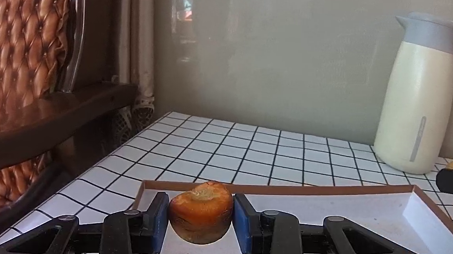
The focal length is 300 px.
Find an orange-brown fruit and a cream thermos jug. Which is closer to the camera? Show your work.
Orange-brown fruit: at (200, 213), depth ≈ 12.9 cm
Cream thermos jug: at (420, 91), depth ≈ 38.1 cm
Depths: 12.9 < 38.1
Answer: orange-brown fruit
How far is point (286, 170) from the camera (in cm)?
43.5
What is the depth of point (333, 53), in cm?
54.3
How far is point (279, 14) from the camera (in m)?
0.557
